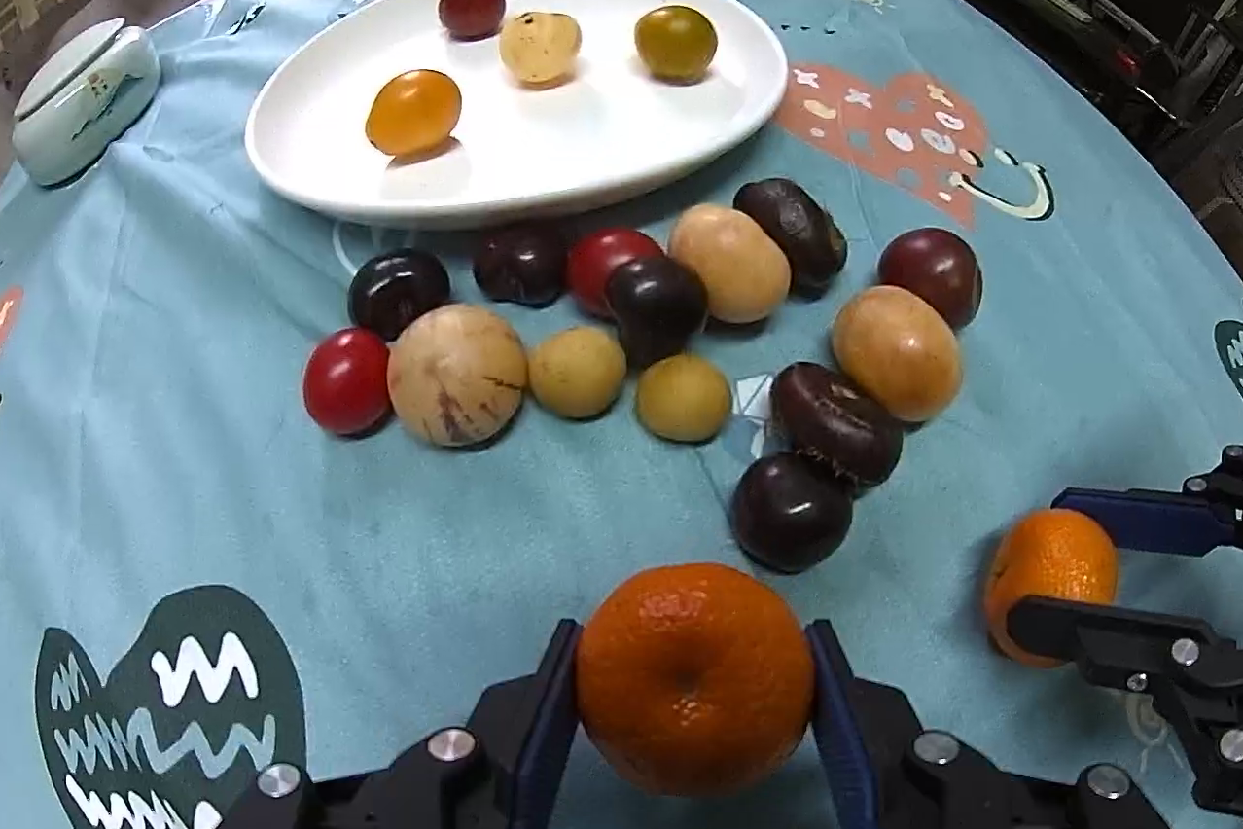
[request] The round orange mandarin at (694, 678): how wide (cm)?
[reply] 4.2cm
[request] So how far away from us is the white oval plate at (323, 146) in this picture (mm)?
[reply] 204mm
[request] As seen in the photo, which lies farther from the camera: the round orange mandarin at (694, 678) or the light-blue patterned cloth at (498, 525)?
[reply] the light-blue patterned cloth
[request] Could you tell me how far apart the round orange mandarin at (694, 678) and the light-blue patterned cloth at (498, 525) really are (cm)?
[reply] 8.9cm
